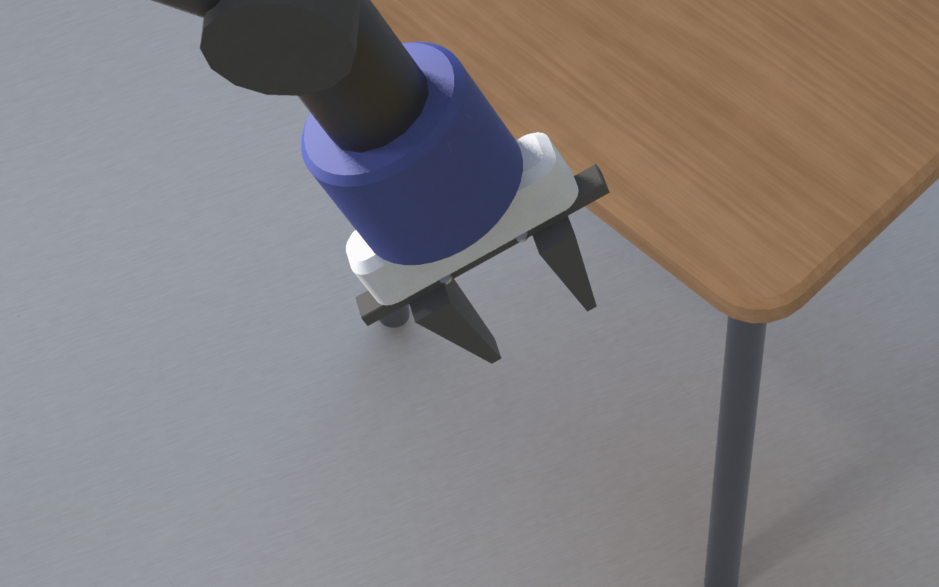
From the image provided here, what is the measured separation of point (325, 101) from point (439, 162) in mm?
48

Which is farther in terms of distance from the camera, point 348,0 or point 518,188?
point 518,188

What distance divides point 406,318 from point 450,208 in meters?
1.571

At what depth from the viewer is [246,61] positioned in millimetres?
1105

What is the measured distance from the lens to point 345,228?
109.56 inches

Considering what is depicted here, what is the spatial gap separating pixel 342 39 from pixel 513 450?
1586mm

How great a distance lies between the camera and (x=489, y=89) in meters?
2.293

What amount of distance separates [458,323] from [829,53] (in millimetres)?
1130

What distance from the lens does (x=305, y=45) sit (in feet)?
3.594

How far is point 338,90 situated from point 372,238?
72mm

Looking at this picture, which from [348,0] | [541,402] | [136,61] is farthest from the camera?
[136,61]

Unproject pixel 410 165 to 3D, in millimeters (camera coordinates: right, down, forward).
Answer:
(-21, -46, 1138)

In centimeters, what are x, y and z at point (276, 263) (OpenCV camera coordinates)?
(-16.9, -2.6, 276.5)

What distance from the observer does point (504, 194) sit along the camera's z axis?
3.836ft

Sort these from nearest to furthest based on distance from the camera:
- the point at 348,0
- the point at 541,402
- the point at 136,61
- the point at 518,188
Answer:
1. the point at 348,0
2. the point at 518,188
3. the point at 541,402
4. the point at 136,61

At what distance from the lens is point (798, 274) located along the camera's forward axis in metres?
2.202

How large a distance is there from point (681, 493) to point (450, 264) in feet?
4.770

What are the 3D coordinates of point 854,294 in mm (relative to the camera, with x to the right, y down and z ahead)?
(335, 1, 2734)

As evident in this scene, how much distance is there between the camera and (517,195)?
3.895 feet

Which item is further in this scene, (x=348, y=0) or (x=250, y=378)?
(x=250, y=378)

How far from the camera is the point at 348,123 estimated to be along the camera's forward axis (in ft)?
3.735

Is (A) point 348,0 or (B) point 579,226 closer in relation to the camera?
(A) point 348,0

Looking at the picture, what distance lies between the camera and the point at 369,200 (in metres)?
1.150
